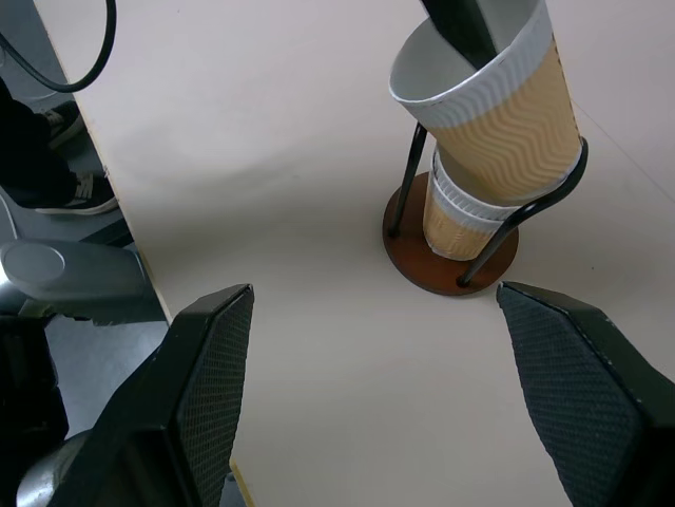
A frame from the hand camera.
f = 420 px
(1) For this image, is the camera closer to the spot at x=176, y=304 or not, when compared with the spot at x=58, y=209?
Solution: yes
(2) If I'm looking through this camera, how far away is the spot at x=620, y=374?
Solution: 64 millimetres
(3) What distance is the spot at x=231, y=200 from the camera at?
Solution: 357 millimetres
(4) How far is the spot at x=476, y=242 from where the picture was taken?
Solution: 273 millimetres
